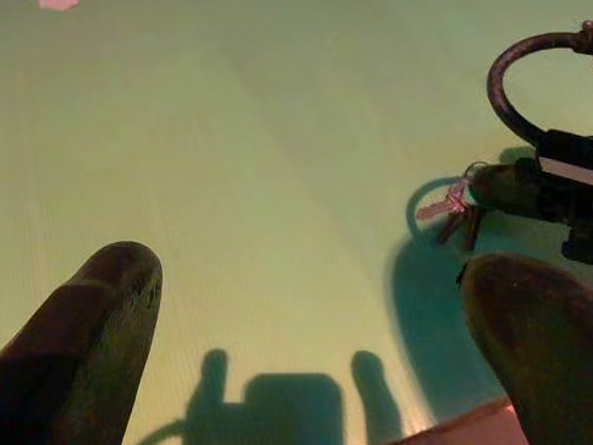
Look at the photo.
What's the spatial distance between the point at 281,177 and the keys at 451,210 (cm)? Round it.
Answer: 11 cm
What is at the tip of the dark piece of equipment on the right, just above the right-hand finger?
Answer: A bunch of keys
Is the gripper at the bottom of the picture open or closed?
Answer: Open
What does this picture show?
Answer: Two dark gripper fingers reach over a pale green surface, with a small bunch of keys at the tip of another dark piece of equipment on the right and shadows cast below.
